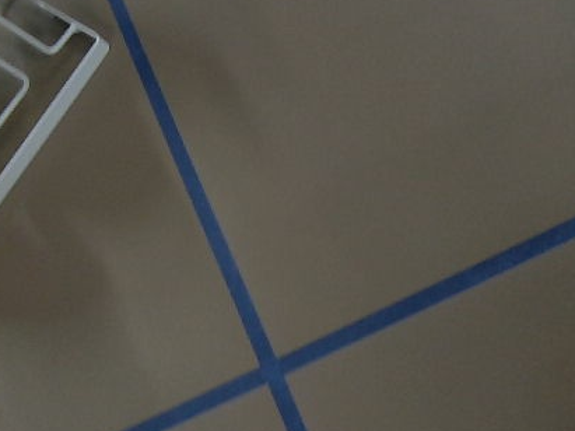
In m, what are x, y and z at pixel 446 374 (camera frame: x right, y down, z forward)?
(0.082, 0.081, 0.338)

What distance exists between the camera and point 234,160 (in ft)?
1.28

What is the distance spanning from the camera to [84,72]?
420 millimetres

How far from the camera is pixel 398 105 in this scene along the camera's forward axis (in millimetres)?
373

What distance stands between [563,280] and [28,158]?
32.7 centimetres

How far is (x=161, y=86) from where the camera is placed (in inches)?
16.21

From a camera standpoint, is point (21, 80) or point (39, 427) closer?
point (39, 427)

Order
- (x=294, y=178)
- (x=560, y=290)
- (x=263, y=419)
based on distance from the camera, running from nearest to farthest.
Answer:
1. (x=560, y=290)
2. (x=263, y=419)
3. (x=294, y=178)

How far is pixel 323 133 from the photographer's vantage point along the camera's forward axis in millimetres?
380

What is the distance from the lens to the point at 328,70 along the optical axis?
387 mm

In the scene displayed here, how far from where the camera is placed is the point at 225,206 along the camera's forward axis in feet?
1.26

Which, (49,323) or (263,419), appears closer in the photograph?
(263,419)

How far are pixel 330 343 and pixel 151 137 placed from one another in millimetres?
167

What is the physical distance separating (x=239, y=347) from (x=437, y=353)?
10.7 centimetres

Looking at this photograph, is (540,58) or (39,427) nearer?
(540,58)

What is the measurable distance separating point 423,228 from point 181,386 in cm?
16.0

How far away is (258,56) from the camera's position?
40.0 cm

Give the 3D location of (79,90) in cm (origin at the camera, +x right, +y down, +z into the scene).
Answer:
(-13.6, -8.2, 42.3)

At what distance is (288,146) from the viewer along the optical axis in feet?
1.26

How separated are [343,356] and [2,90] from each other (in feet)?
0.93

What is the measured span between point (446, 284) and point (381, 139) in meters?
0.09

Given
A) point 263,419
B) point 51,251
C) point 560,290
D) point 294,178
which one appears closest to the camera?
point 560,290

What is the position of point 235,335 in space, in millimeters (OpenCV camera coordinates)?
(-29, 66, 368)
